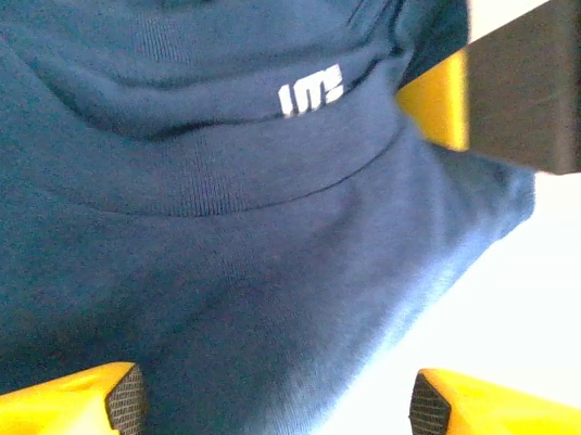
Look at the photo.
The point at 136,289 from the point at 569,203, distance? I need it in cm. Around 31.4 cm, point to point.
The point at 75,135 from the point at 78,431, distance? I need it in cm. Around 8.6 cm, point to point.
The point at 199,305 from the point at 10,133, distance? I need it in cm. Around 7.1 cm, point to point.
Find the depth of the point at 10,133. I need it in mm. I'd estimate 113 mm.
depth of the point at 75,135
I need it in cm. Roughly 12.1 cm from the viewpoint.
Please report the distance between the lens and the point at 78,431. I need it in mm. Maybe 64 mm.
